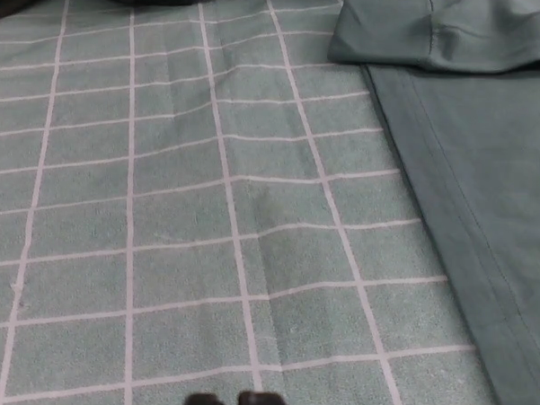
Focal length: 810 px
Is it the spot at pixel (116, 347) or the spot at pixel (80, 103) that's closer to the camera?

spot at pixel (116, 347)

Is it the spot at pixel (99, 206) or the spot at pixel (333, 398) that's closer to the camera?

spot at pixel (333, 398)

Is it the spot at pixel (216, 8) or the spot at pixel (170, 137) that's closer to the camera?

spot at pixel (170, 137)

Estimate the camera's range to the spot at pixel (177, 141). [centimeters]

43.3

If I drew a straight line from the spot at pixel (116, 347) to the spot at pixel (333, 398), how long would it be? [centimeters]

8.7

